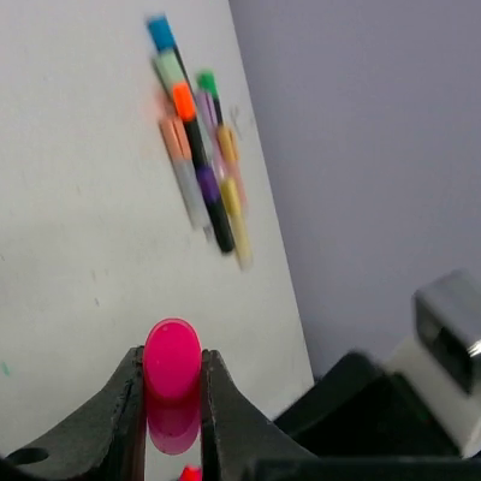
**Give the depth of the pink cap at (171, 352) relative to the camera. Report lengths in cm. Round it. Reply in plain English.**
The pink cap at (171, 352) lies at roughly 13 cm from the camera.

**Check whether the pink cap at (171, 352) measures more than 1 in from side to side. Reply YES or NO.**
NO.

